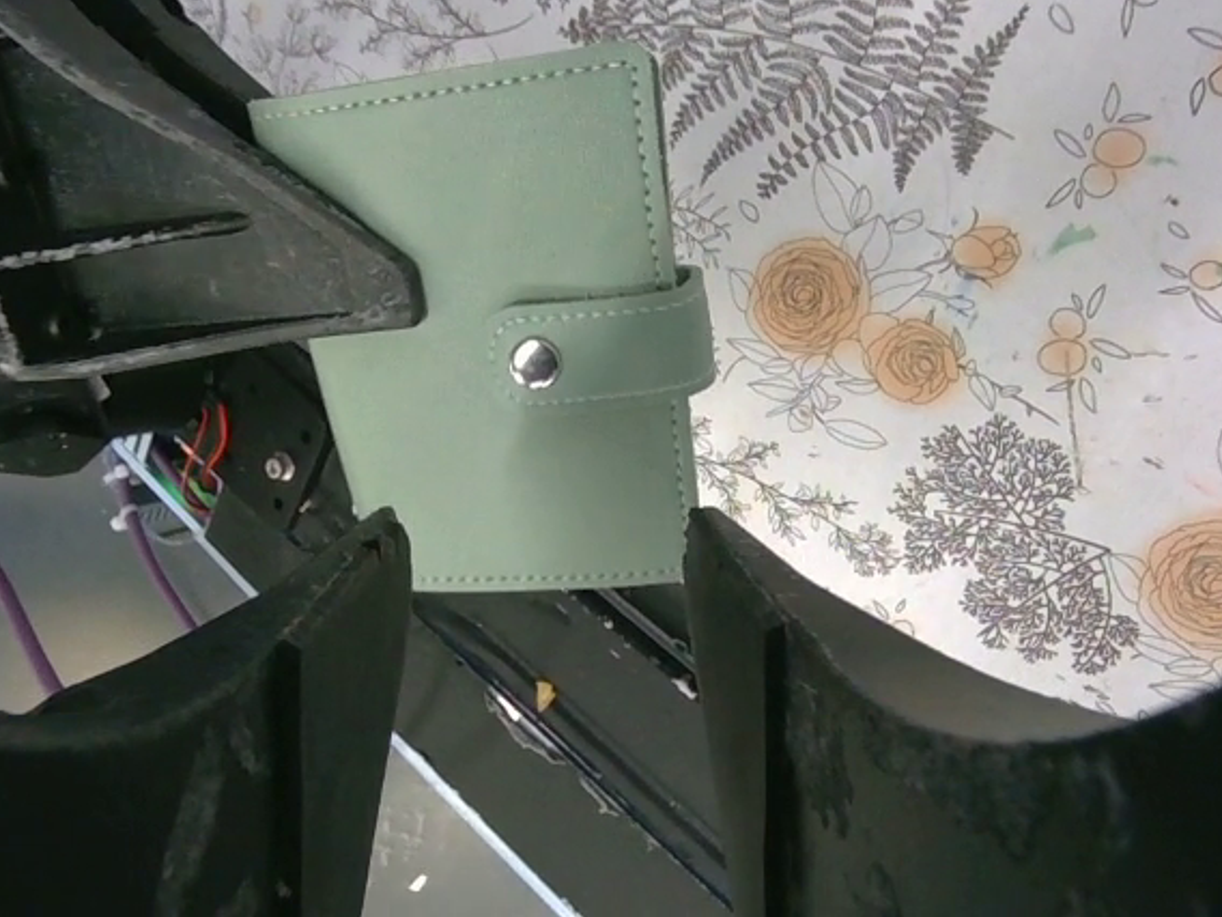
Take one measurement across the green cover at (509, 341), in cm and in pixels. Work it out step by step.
Real span ≈ 10.1 cm
Edge pixels: (449, 72), (565, 587)
Span in pixels = sqrt((565 - 449)^2 + (587 - 72)^2) = 528 px
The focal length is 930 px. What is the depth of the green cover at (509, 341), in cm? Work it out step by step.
Distance = focal length * real span / span in pixels = 930 * 10.1 / 528 = 17.8 cm
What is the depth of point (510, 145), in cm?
16.2
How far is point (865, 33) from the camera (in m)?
0.293
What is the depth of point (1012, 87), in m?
0.274
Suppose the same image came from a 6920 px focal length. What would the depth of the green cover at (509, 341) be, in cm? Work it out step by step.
Distance = focal length * real span / span in pixels = 6920 * 10.1 / 528 = 132.4 cm
